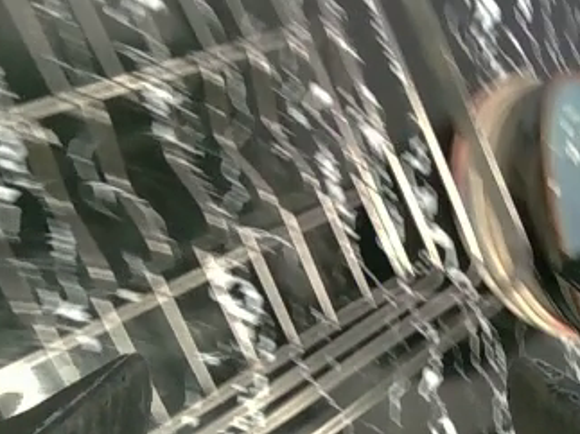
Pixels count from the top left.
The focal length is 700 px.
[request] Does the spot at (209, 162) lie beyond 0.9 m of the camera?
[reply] no
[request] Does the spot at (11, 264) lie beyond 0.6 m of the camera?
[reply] no
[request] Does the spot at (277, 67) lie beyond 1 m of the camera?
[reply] no
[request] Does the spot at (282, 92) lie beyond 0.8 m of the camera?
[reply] no
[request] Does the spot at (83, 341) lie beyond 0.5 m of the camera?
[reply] no
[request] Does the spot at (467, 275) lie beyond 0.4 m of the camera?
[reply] yes
